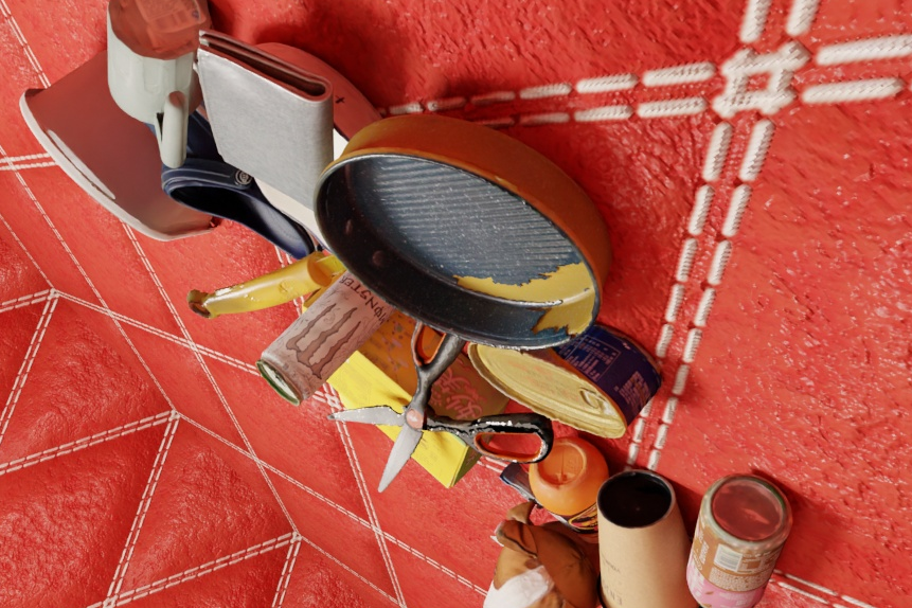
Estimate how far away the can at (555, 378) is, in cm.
71.0
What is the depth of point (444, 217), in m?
0.643
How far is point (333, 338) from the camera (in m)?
0.841
